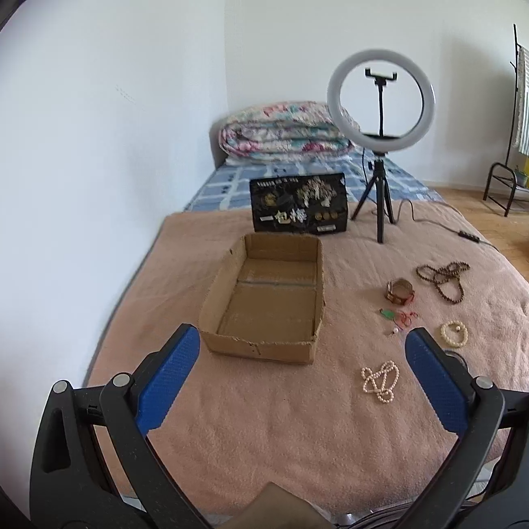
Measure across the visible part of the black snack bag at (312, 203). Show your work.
True span ≈ 23.2 cm
Endpoints: (252, 207), (347, 202)
Span in pixels = √((347 − 252)² + (207 − 202)²) = 95 px
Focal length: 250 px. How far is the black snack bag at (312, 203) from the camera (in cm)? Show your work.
Depth = focal length × true span ÷ span in pixels = 250 × 23.2 ÷ 95 = 61.1 cm
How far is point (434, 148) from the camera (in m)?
1.711
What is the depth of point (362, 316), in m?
0.408
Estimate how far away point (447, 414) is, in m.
0.065
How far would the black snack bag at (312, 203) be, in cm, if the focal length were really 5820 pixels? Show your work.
Depth = focal length × true span ÷ span in pixels = 5820 × 23.2 ÷ 95 = 1421.3 cm
